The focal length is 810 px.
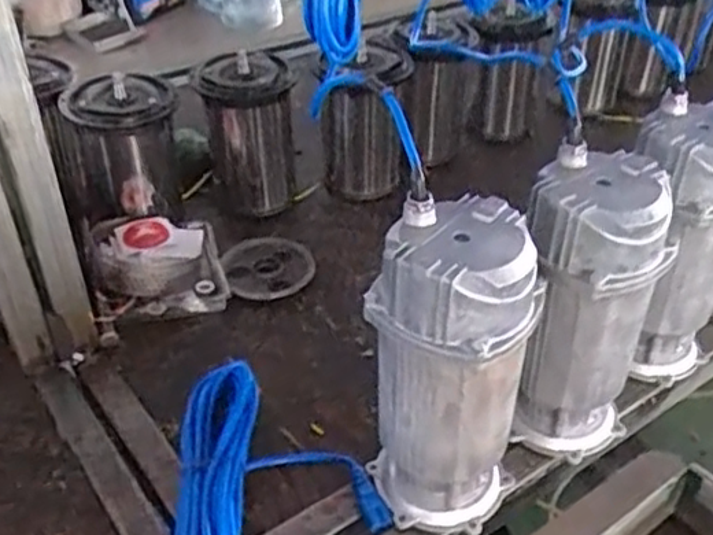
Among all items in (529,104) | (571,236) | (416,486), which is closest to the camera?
(571,236)

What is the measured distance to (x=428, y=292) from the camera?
59.5 centimetres

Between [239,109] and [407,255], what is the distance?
563mm

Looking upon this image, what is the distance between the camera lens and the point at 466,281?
59.4 centimetres

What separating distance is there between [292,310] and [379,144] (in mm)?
317

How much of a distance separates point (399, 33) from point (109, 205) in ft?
1.677

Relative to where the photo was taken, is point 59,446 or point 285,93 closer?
point 59,446

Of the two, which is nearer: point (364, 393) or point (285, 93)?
point (364, 393)

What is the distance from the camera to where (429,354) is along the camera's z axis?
619mm

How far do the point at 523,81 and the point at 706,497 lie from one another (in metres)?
0.775

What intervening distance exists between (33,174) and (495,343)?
502 millimetres

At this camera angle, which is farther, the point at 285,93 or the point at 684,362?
the point at 285,93

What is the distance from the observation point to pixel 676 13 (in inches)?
57.65

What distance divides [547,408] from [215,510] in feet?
1.092

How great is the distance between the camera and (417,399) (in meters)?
0.657

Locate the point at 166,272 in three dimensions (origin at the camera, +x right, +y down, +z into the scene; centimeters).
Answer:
(-23.4, 0.6, 100.7)

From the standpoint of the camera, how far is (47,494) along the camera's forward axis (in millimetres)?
789

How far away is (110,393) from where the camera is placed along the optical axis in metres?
0.903

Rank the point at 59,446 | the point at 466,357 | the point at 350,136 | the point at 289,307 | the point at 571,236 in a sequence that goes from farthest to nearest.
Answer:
1. the point at 350,136
2. the point at 289,307
3. the point at 59,446
4. the point at 571,236
5. the point at 466,357

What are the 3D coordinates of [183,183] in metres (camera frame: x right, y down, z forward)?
(-0.249, -0.121, 1.172)

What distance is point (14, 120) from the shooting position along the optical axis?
0.762 metres

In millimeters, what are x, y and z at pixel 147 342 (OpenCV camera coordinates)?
(-243, 87, 951)

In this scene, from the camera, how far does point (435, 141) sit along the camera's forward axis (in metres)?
1.301
